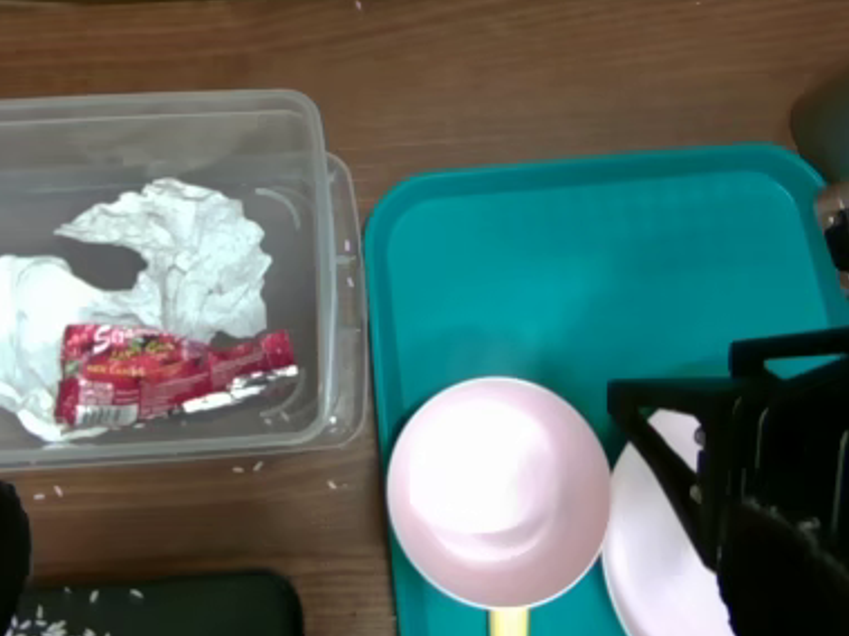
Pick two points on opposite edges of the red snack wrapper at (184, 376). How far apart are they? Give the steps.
Real span ≈ 13.1 cm
Edges: (63, 376), (294, 376)
Apparent span = 294 - 63 = 231 px
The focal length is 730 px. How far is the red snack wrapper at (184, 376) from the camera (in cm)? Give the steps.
Distance = focal length × real span / apparent span = 730 × 13.1 / 231 = 41.4 cm
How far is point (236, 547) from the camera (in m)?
0.428
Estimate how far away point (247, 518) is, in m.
0.432
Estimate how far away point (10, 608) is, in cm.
9.3
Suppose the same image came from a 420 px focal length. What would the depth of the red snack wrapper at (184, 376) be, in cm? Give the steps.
Distance = focal length × real span / apparent span = 420 × 13.1 / 231 = 23.8 cm
